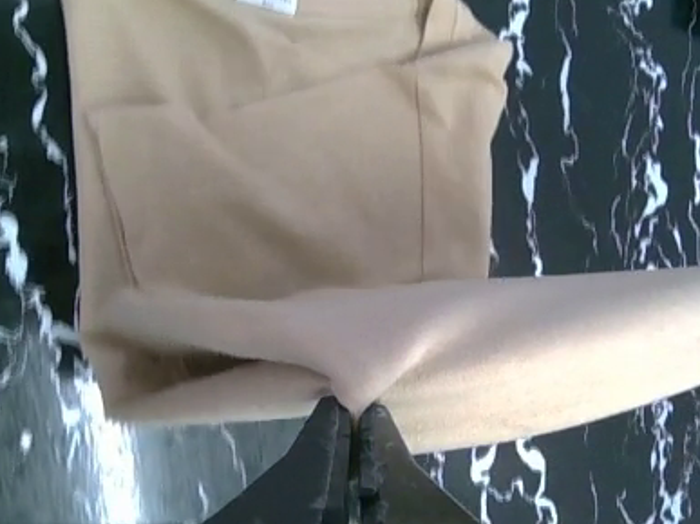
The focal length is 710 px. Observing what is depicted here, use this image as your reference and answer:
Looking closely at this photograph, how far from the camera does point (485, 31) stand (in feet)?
1.371

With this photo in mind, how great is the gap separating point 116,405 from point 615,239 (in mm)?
354

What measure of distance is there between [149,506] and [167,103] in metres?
0.189

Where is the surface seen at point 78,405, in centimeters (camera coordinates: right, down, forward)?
(-12.3, 6.5, 31.6)

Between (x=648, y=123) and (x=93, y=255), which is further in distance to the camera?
(x=648, y=123)

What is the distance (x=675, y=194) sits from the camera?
0.527 meters

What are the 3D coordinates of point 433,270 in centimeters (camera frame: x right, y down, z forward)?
(4.7, 0.5, 39.7)

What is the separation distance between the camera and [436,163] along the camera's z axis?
0.402m

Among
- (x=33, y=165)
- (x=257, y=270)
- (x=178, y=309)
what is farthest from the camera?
(x=257, y=270)

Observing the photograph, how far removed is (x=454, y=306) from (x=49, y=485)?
22.9cm

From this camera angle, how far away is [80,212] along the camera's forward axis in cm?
31.1

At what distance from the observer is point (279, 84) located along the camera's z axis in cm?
35.7

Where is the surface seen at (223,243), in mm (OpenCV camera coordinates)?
(-60, -9, 340)

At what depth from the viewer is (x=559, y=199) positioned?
1.527 feet

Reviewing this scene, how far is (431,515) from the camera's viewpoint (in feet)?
0.266

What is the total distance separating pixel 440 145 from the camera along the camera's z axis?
402 mm

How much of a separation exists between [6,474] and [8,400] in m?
0.033

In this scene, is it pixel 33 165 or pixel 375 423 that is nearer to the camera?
pixel 375 423

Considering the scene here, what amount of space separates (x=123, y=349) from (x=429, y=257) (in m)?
0.175

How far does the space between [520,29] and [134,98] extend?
0.245 meters

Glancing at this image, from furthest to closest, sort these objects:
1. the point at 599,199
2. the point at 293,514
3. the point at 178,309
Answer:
the point at 599,199 → the point at 178,309 → the point at 293,514

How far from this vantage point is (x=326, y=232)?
364 millimetres

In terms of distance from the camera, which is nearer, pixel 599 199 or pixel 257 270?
pixel 257 270
